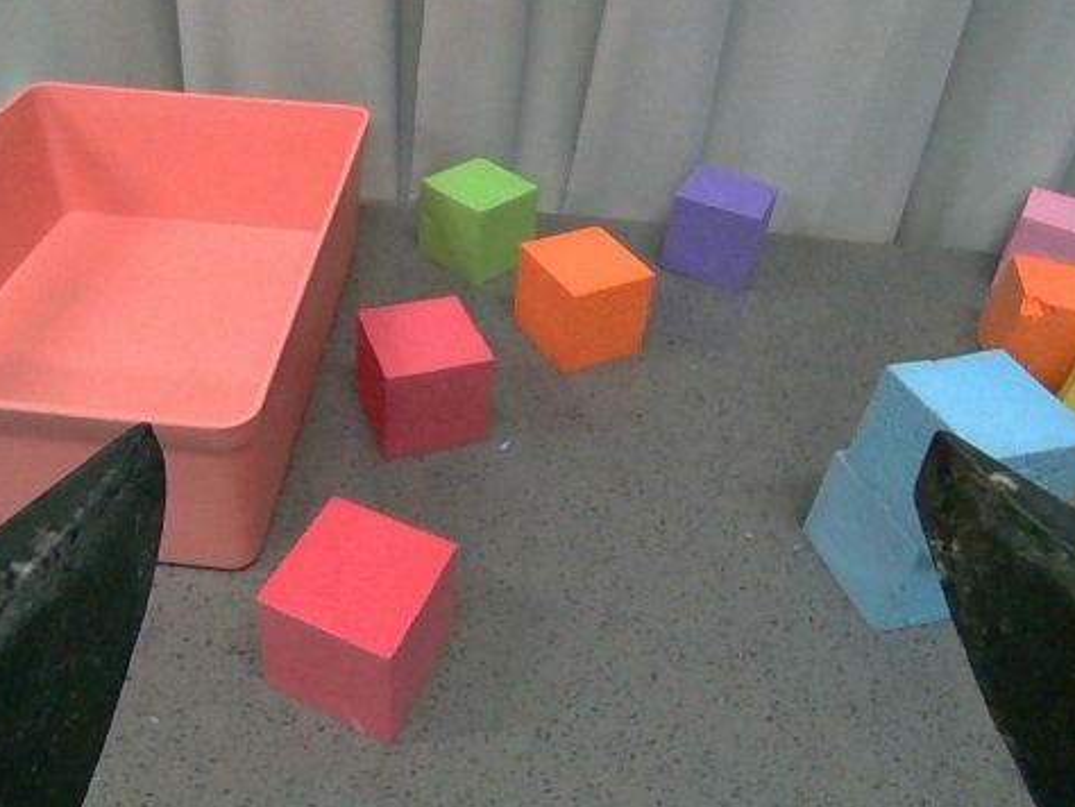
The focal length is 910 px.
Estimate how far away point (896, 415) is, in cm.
38.4
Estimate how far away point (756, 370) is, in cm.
57.3
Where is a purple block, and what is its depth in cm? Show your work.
Pixel: (724, 207)
Opposite edges: (699, 280), (734, 172)
Span in pixels = sqrt((734 - 699)^2 + (280 - 172)^2) = 114 px
Real span ≈ 8.2 cm
Depth = focal length * real span / span in pixels = 910 * 8.2 / 114 = 65.5 cm
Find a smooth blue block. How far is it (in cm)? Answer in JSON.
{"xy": [881, 563], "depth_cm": 40.2}
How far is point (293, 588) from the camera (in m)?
0.346
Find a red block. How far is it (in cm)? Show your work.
Pixel: (354, 608)
Opposite edges: (308, 704), (400, 525)
Span in pixels = sqrt((400 - 308)^2 + (704 - 525)^2) = 201 px
Real span ≈ 8.0 cm
Depth = focal length * real span / span in pixels = 910 * 8.0 / 201 = 36.2 cm
